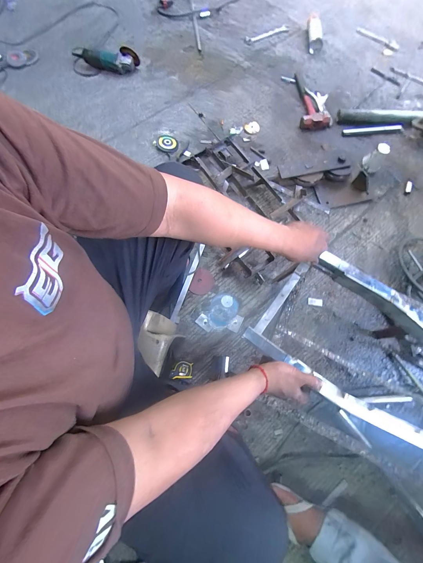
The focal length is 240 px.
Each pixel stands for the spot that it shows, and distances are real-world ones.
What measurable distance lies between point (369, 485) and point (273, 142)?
1306 mm

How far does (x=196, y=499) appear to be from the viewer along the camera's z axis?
29.6 centimetres

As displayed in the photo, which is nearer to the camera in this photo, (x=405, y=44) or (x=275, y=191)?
(x=275, y=191)

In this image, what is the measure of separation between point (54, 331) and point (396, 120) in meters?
1.53

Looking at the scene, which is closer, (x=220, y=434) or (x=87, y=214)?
(x=87, y=214)

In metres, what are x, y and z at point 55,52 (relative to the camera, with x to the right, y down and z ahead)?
(-0.851, -1.248, 1.289)

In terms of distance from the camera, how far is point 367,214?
0.97m

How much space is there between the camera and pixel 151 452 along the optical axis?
0.877 ft

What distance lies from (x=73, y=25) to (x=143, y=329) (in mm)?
1916

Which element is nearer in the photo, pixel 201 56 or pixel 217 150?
pixel 217 150

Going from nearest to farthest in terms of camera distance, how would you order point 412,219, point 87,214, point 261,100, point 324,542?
point 87,214
point 324,542
point 412,219
point 261,100

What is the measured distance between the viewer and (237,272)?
0.89m

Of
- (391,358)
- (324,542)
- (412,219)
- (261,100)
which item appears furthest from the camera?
(261,100)

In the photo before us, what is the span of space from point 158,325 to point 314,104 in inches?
49.96

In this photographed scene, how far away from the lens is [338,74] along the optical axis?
1229 millimetres

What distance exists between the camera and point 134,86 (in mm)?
1179

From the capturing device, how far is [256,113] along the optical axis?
114.2 cm

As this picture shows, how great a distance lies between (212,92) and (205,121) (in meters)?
0.20

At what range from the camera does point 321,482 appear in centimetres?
68.4

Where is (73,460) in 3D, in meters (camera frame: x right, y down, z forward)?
(-0.118, 0.153, 0.202)

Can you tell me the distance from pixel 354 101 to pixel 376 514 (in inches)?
64.03

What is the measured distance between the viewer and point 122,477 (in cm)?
22.0

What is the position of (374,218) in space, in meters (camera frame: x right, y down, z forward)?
(0.667, -0.259, 0.966)
